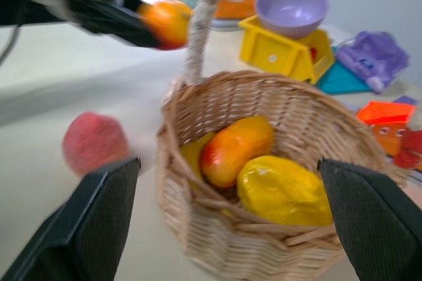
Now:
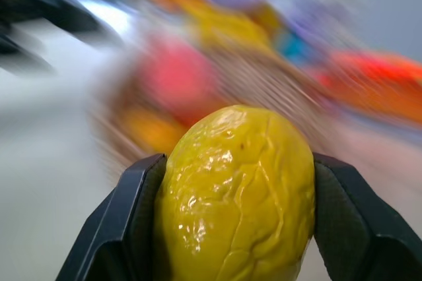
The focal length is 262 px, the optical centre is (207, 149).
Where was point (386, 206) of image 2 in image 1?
on the gripper
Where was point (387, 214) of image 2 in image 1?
on the gripper
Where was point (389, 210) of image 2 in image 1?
on the gripper
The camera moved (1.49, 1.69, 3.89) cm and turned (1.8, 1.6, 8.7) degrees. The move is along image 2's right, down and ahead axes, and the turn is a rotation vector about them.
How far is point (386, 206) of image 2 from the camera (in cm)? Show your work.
In image 1: it moves with the camera, so can't triangulate
Depth by eye: about 6.2 cm
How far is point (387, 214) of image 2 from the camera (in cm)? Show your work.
In image 1: it moves with the camera, so can't triangulate
Depth by eye: about 6.1 cm
